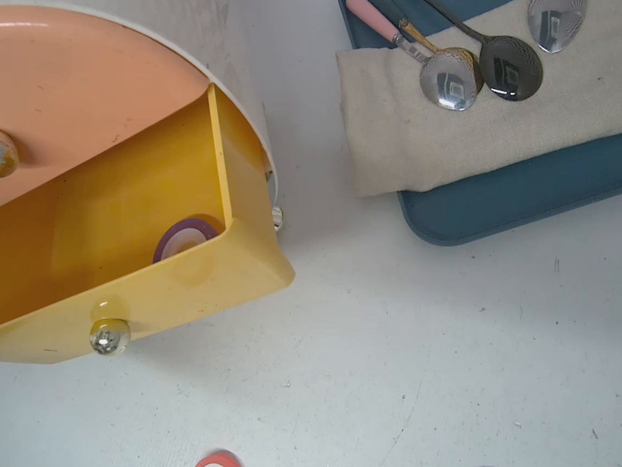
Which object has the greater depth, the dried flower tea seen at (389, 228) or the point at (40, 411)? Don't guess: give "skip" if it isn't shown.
skip

